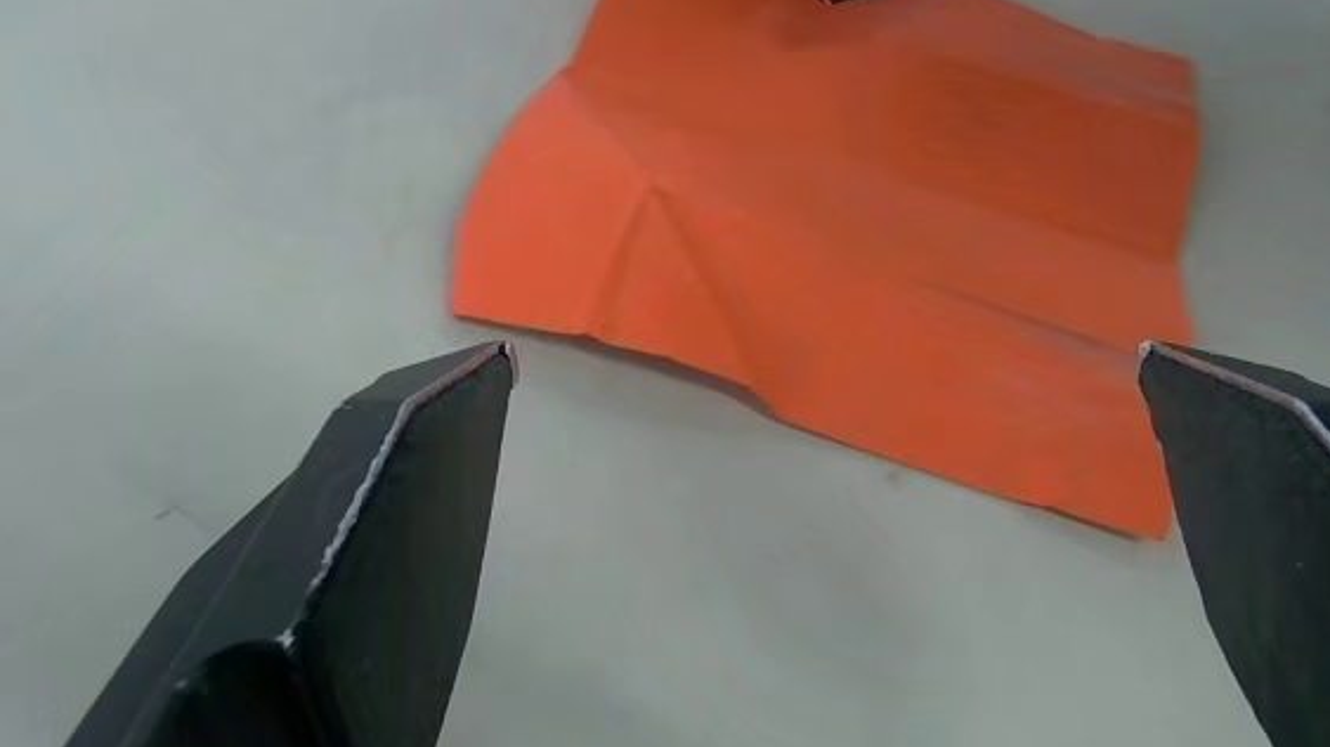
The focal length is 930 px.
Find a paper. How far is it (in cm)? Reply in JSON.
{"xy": [705, 209], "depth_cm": 17.5}
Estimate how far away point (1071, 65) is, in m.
0.221
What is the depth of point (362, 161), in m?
0.188
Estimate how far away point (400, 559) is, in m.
0.069
